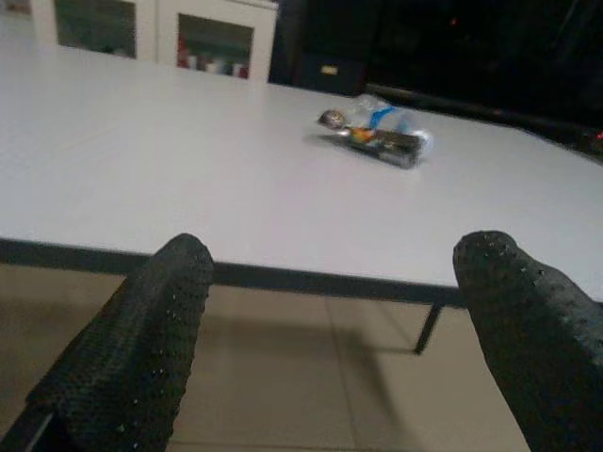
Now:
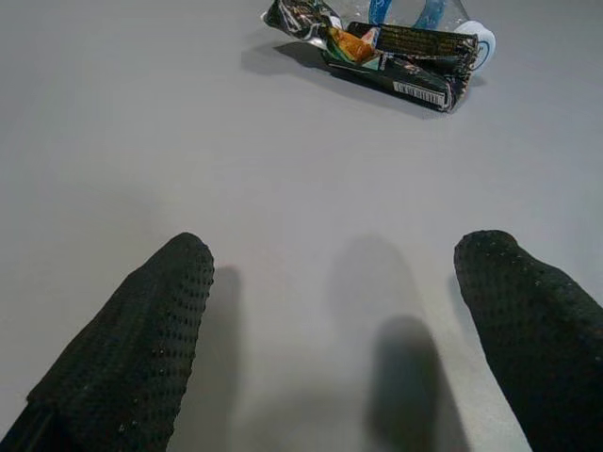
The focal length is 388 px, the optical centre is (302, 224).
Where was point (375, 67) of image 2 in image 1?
[372, 145]
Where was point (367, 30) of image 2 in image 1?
[369, 130]
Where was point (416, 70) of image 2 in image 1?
[392, 148]
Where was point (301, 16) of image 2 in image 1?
[340, 120]
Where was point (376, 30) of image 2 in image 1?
[373, 130]
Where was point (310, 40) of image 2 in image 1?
[343, 131]
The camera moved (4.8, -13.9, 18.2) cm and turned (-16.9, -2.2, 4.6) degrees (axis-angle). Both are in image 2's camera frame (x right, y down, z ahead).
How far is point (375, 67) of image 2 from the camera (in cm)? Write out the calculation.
Match in image 1: (372, 145)
Lens distortion: small
Without the rotation = (372, 145) rotated by (16.9, 2.2, -4.6) degrees = (384, 6)
Parallax in y = 6 - 67 = -61 px
Pixels from centre = 6 - 224 = -218 px
Depth = (focal length × move down - pixels from centre × move ahead) / parallax = (388 × (-13.9) - (-218) × 18.2) / (-61) = (-5393.2 - (-3967.6)) / (-61) = -1425.6 / (-61) = 23.4 cm
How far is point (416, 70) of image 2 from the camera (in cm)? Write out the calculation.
Match in image 1: (392, 148)
Lens distortion: small
Without the rotation = (392, 148) rotated by (16.9, 2.2, -4.6) degrees = (407, 7)
Parallax in y = 7 - 70 = -63 px
Pixels from centre = 7 - 224 = -217 px
Depth = (focal length × move down - pixels from centre × move ahead) / parallax = (388 × (-13.9) - (-217) × 18.2) / (-63) = (-5393.2 - (-3949.4)) / (-63) = -1443.8 / (-63) = 22.9 cm
